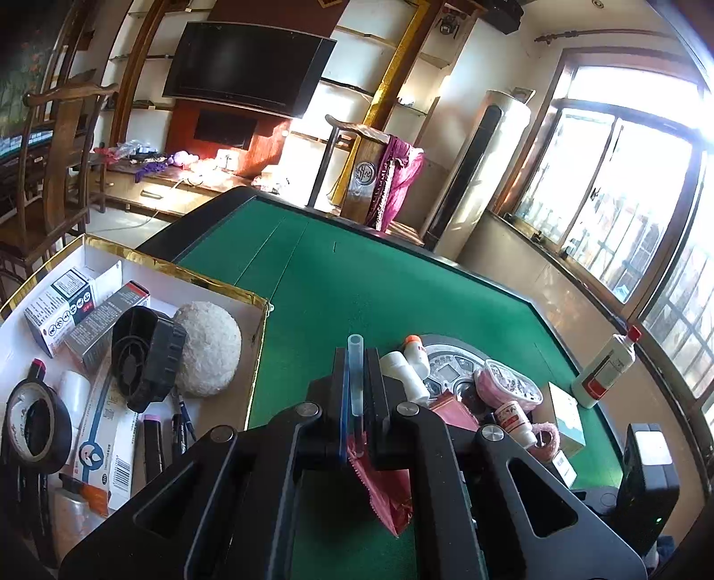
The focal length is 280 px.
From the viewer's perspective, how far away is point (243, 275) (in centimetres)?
33.5

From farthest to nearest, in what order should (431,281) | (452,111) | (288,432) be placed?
(452,111) → (431,281) → (288,432)

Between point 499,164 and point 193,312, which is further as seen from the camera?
point 499,164

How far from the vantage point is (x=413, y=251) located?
2.082 ft

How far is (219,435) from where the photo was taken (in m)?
0.063

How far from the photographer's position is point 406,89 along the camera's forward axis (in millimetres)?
1605

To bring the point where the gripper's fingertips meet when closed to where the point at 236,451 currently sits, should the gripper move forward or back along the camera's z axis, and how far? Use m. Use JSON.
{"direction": "back", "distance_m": 0.070}

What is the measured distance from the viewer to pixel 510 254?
165.0 centimetres

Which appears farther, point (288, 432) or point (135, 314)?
point (135, 314)

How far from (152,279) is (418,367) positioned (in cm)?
28.7

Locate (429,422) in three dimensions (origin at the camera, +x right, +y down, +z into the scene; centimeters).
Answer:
(2.2, 3.8, 7.1)

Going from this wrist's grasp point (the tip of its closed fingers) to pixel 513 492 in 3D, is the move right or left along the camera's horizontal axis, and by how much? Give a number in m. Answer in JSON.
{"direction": "right", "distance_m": 0.036}

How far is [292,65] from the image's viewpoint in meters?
1.420

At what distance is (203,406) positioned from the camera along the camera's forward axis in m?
0.174

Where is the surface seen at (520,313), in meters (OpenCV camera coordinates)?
(0.431, 0.057, 0.619)

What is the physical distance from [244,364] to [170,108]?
8.247 ft

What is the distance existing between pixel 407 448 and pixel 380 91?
7.170 feet

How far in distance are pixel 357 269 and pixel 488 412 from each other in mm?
305

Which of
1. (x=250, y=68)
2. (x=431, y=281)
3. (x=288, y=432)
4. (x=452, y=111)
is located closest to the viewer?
(x=288, y=432)

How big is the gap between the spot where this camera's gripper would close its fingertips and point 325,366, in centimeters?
14.5

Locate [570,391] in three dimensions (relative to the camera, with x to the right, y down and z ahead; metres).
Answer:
(0.438, 0.202, 0.399)

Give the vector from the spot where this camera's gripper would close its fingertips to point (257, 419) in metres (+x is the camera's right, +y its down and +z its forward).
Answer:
(-0.076, 0.066, 0.062)

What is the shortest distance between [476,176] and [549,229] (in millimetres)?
625

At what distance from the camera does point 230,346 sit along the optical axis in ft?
0.572

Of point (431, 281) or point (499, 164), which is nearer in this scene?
point (431, 281)

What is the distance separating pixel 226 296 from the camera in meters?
0.240

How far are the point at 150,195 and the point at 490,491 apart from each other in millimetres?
2272
